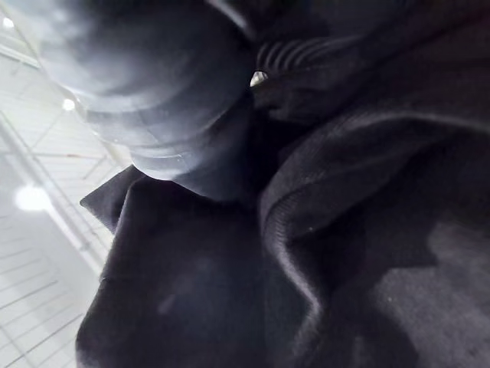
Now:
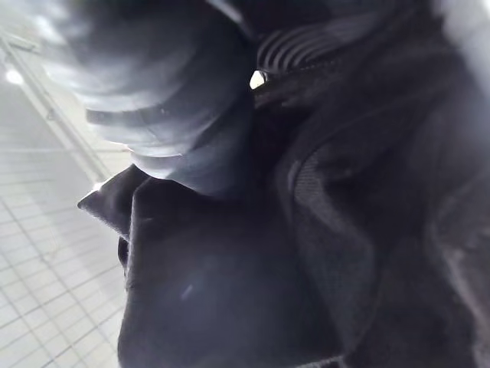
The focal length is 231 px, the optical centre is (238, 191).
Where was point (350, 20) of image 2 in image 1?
moved
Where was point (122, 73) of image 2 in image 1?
on the gripper
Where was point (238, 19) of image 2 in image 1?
on the gripper
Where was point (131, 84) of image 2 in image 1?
on the gripper
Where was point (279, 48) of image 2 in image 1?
on the gripper
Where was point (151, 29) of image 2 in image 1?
on the gripper
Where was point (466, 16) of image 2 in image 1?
out of view
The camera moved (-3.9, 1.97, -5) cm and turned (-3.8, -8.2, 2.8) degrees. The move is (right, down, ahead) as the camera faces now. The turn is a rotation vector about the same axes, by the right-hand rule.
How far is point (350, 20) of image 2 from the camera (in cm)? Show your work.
Same point in image 1: it moved, so can't triangulate
Estimated depth ~ 6.2 cm
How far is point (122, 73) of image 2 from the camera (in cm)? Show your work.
Same point in image 1: it moves with the camera, so can't triangulate
Estimated depth ~ 3.3 cm
